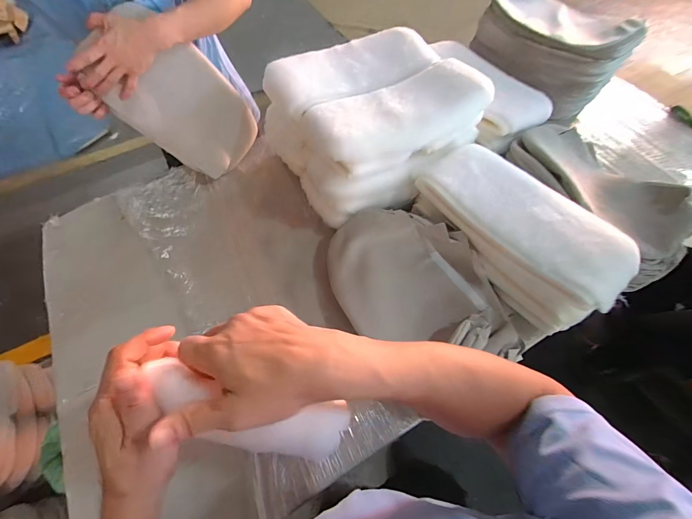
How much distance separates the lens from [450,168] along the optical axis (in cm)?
81.2

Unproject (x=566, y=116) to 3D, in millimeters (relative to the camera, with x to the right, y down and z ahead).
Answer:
(754, -490, 1135)

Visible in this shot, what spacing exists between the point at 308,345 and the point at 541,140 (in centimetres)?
102.1

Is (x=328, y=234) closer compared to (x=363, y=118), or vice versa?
(x=363, y=118)

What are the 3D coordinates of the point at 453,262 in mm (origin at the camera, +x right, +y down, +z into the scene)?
(264, 8, 811)

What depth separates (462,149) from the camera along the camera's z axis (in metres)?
0.83

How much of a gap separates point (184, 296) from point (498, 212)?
30.71 inches

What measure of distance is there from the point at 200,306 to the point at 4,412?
78.9cm

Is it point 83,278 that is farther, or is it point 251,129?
point 251,129

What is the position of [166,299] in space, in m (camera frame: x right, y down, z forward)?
(-0.463, 0.103, 0.855)

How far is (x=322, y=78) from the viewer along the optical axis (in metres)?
0.86

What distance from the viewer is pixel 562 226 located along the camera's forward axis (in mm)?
697

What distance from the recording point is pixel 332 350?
27.6 cm

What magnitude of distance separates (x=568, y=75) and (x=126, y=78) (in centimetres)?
120.4

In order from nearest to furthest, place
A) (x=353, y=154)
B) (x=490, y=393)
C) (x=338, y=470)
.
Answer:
(x=490, y=393) → (x=338, y=470) → (x=353, y=154)

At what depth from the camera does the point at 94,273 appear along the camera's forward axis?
2.865ft

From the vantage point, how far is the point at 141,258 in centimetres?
90.4

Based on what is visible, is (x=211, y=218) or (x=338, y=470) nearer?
(x=338, y=470)

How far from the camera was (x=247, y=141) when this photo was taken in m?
1.03

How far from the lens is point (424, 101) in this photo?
32.34 inches

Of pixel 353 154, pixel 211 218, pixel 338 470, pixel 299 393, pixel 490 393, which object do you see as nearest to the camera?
pixel 299 393

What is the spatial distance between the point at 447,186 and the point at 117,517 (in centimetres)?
77.0

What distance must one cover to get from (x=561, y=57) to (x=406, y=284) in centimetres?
86.2
